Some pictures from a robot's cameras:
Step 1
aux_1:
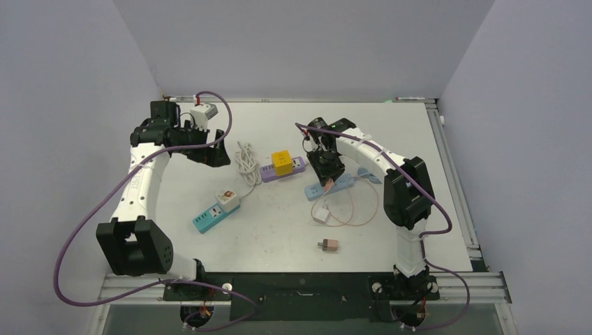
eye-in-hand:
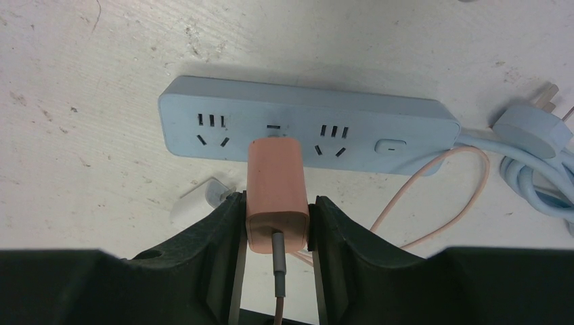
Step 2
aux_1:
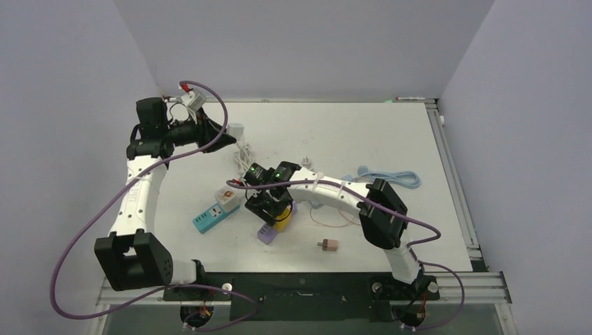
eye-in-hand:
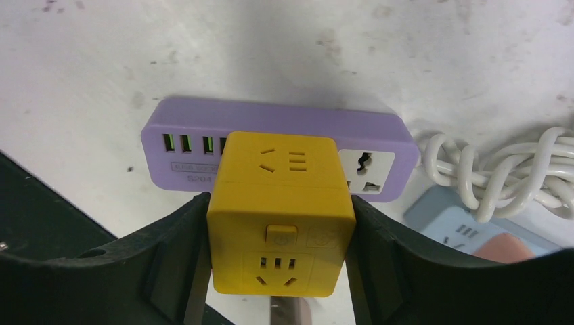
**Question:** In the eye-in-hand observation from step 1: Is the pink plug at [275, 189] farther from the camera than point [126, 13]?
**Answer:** no

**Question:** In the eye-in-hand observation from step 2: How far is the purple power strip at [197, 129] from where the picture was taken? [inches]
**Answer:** 6.1 inches

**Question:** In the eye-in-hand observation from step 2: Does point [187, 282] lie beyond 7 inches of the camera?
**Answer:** no

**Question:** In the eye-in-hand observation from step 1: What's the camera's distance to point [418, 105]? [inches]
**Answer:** 6.9 inches

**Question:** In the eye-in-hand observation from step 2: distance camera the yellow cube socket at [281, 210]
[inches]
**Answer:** 4.2 inches

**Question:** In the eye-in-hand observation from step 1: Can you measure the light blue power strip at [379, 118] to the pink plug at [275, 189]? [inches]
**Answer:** 3.1 inches

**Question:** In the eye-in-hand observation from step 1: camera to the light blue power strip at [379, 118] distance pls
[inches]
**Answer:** 6.5 inches

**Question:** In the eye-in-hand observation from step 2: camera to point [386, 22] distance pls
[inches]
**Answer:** 6.4 inches

